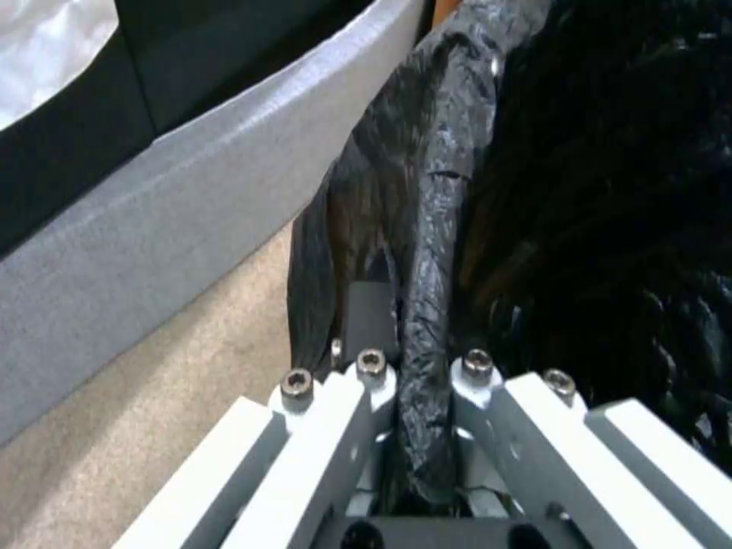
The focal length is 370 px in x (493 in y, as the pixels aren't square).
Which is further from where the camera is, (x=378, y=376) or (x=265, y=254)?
(x=265, y=254)

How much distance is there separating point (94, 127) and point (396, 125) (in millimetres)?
361

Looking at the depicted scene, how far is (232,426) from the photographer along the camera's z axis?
0.249 feet

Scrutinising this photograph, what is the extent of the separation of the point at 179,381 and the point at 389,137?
1.472 feet

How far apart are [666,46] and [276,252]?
528mm

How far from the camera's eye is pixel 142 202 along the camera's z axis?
413mm

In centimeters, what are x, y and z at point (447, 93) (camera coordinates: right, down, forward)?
(2.5, -4.2, 11.5)

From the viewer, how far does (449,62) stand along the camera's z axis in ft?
0.388

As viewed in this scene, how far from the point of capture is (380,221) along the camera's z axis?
0.447 feet

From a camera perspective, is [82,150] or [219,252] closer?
[82,150]

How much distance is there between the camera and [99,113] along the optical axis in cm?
35.7

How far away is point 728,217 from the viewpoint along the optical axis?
177 millimetres

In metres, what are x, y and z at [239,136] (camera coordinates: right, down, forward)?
(-0.162, -0.134, 0.478)

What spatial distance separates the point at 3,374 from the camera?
37.7cm

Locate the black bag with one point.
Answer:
(428, 228)

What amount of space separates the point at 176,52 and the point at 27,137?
0.153 m

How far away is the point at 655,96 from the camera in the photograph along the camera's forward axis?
16.8cm

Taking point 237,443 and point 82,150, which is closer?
point 237,443
